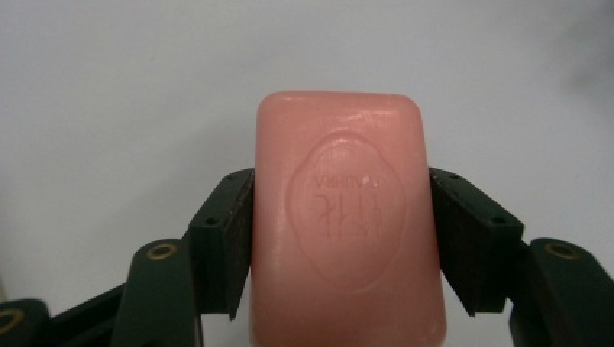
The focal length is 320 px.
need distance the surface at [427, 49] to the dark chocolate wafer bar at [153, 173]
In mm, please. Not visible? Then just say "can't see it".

can't see it

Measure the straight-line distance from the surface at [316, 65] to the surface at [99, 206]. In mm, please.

About 140mm.

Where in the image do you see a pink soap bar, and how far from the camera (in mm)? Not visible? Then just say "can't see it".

[348, 224], 82mm

